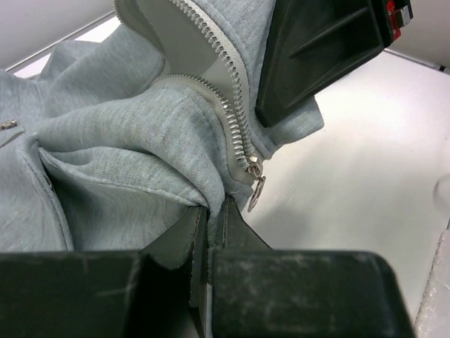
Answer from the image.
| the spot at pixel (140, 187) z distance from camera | 13 centimetres. |
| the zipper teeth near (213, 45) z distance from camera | 13 centimetres. |
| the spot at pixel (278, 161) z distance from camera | 41 centimetres. |
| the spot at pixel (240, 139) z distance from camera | 14 centimetres. |
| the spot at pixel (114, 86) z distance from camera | 36 centimetres. |
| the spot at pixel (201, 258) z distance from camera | 9 centimetres. |
